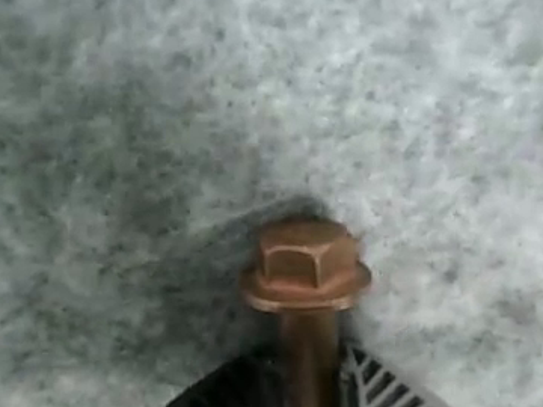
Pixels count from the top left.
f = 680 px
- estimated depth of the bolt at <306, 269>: 11 centimeters.
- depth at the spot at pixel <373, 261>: 12 centimeters.
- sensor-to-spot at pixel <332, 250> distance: 11 centimeters.
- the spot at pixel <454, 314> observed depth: 12 centimeters.
